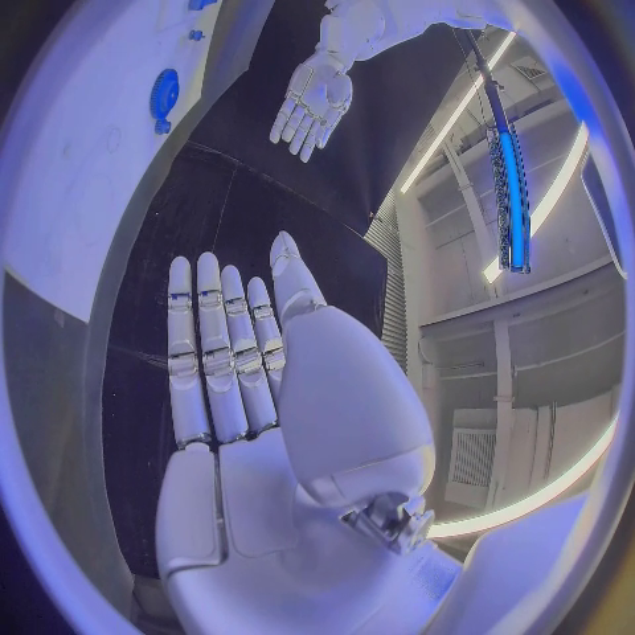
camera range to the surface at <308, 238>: 81.0 cm.
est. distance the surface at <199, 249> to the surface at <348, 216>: 79.5 cm.
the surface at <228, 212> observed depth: 62.4 cm.
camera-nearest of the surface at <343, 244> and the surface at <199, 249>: The surface at <199, 249>.
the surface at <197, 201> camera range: 56.2 cm.
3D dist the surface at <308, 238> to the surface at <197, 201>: 50.4 cm.
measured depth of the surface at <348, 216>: 96.8 cm.
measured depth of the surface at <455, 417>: 137.6 cm.
